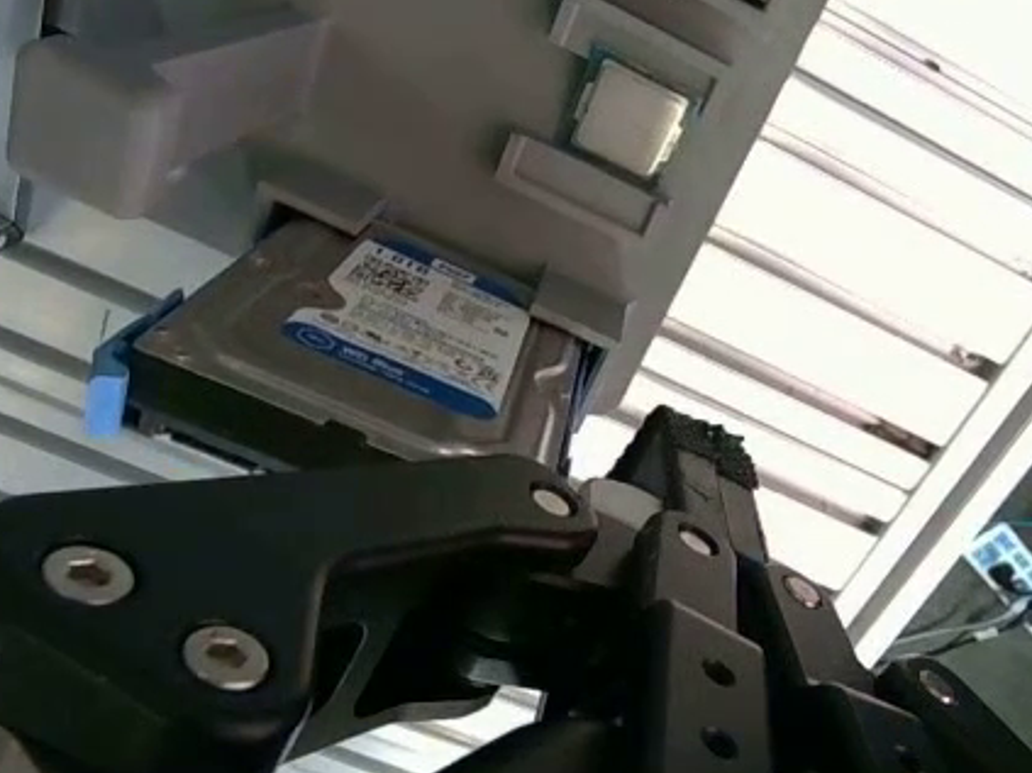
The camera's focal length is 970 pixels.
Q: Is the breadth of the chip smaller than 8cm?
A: Yep.
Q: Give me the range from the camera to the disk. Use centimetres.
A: 26.5cm.
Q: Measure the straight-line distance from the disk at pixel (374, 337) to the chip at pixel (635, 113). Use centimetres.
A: 11.9cm.
